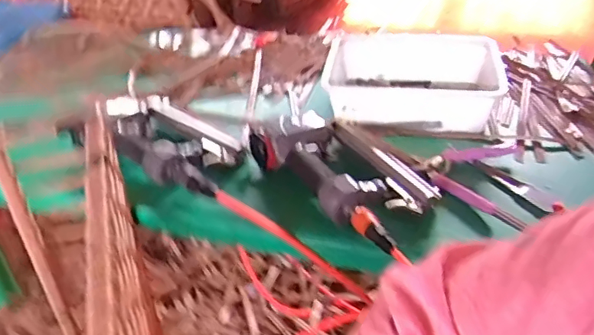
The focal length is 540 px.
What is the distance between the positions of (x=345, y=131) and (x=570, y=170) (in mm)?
308

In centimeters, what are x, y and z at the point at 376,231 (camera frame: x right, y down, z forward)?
(9.2, 7.3, 62.3)

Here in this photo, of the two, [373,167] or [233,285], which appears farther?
[233,285]

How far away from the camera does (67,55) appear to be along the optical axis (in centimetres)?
115.0

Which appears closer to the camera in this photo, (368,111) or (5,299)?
(368,111)

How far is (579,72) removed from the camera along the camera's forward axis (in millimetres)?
940

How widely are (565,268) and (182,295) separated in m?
1.096

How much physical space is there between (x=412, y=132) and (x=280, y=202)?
0.903ft

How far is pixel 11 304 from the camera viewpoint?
46.61 inches

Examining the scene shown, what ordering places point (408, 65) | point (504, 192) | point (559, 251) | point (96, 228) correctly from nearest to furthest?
point (559, 251) → point (96, 228) → point (504, 192) → point (408, 65)

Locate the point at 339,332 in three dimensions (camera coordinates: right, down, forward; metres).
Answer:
(0.086, 0.333, 1.094)

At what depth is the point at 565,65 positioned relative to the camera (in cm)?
95.7

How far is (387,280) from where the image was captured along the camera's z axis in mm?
336

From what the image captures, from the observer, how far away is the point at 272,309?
114.1 centimetres

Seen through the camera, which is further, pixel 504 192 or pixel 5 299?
pixel 5 299

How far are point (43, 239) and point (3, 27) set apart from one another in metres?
0.975

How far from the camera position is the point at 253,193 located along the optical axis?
0.731 metres

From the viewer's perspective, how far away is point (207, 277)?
130.6 centimetres

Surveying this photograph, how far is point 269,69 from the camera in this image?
104.0 centimetres

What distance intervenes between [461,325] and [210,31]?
3.727 feet

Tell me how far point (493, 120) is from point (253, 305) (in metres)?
0.647

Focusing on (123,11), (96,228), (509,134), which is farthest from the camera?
(123,11)

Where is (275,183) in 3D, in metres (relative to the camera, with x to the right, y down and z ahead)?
(-0.030, 0.022, 0.731)
